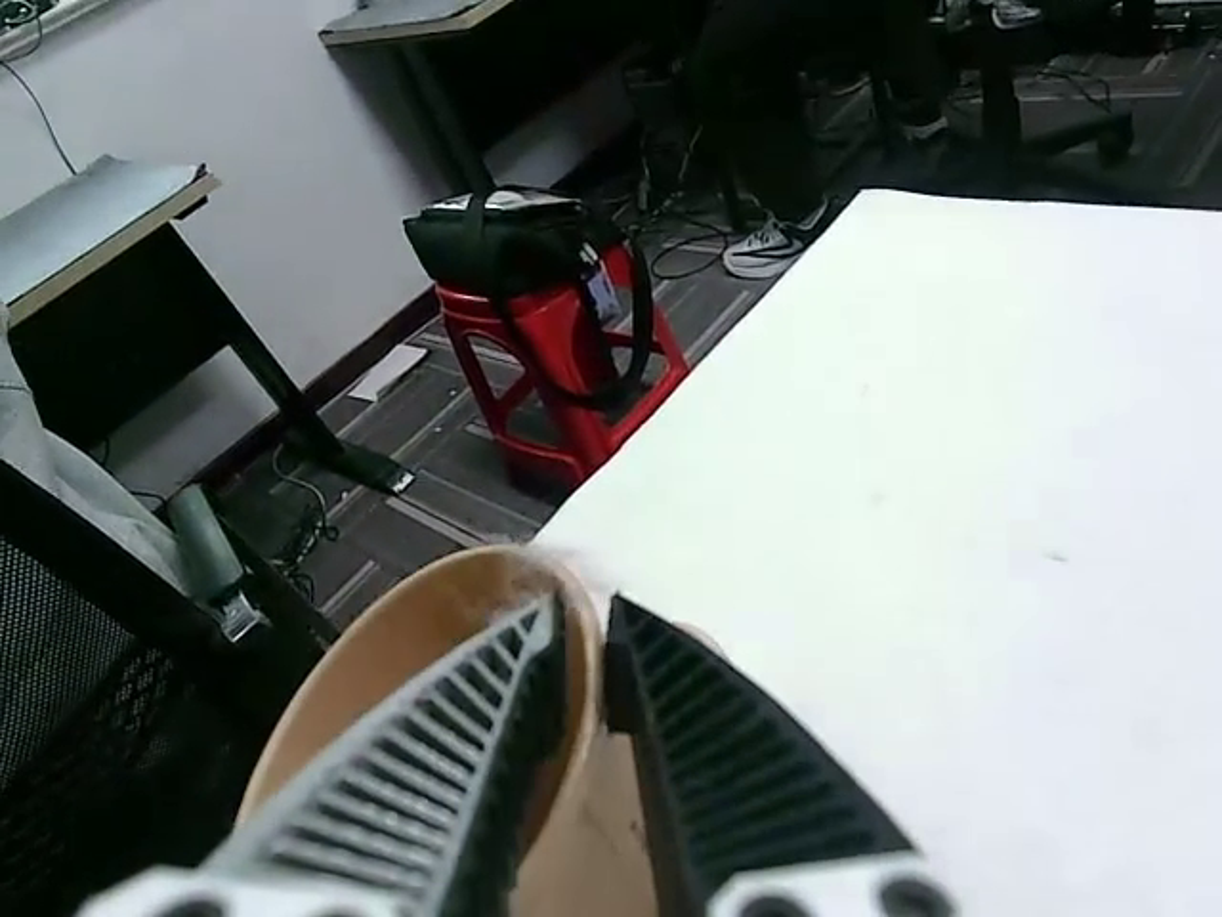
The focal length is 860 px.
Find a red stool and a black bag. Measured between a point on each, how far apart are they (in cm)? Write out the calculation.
Red stool: at (569, 342), depth: about 143.3 cm
Black bag: at (506, 243), depth: about 131.6 cm
Offset across the image: about 16.3 cm
Depth offset = 143.3 - 131.6 = 11.7 cm
Total distance = sqrt(offset across the image^2 + depth offset^2) = sqrt(16.3^2 + 11.7^2) = 20.1 cm
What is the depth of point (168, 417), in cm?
194.7
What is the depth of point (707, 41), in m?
1.733
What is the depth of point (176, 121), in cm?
179.9
